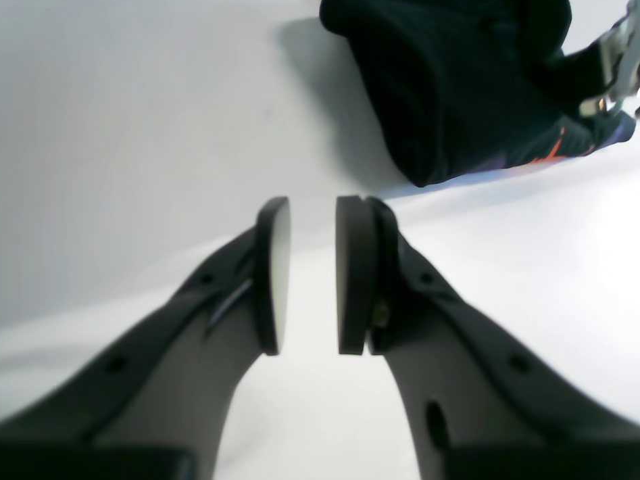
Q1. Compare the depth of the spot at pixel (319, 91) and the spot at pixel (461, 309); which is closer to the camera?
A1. The spot at pixel (461, 309)

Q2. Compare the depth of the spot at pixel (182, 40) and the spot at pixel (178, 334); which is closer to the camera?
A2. The spot at pixel (178, 334)

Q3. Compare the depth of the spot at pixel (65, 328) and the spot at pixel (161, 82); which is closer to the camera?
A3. The spot at pixel (65, 328)

